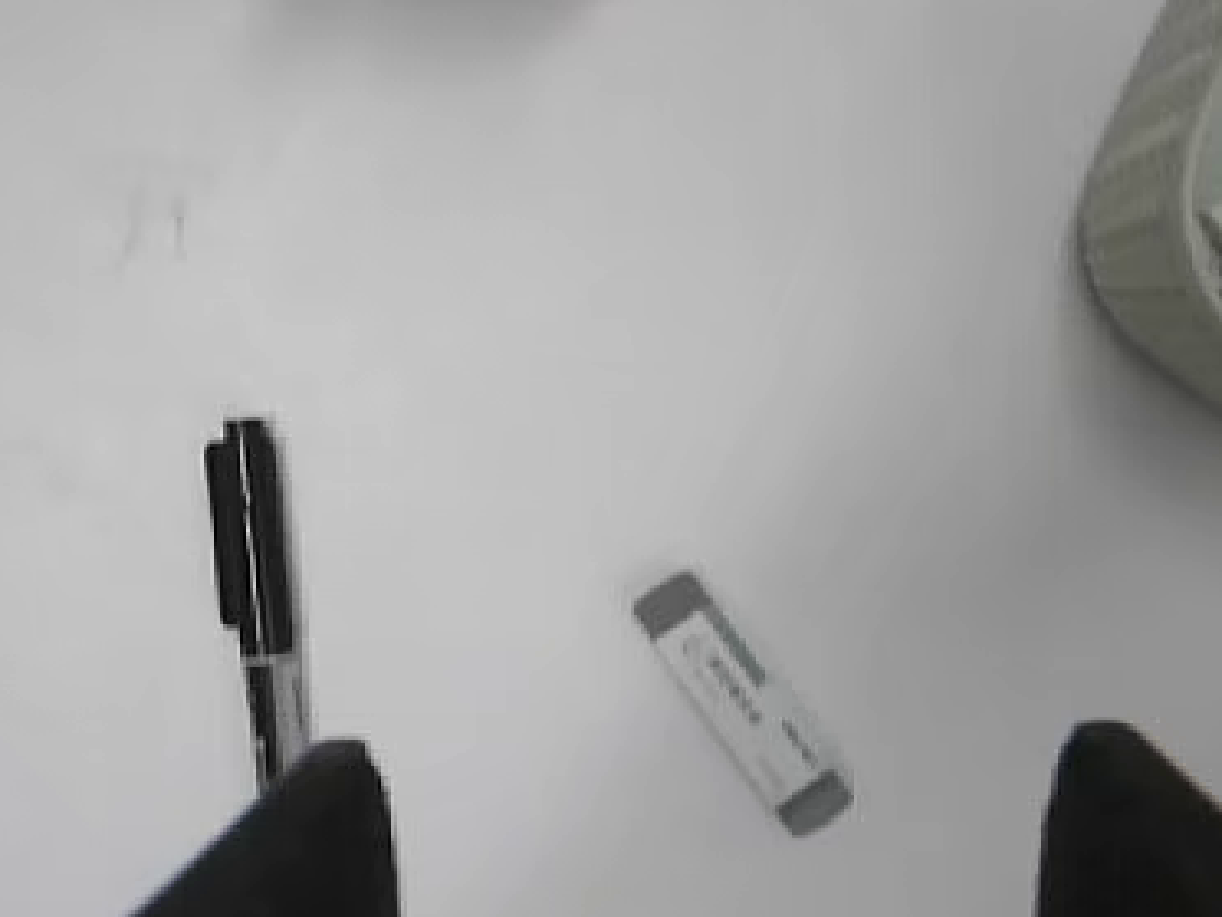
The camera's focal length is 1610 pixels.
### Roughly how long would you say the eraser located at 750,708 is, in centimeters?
6.3 centimeters

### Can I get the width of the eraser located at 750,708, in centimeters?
1.7 centimeters

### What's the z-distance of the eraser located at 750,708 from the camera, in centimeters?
33.2 centimeters

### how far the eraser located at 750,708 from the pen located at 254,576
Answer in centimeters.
10.3 centimeters

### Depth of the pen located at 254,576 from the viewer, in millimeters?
319 millimeters

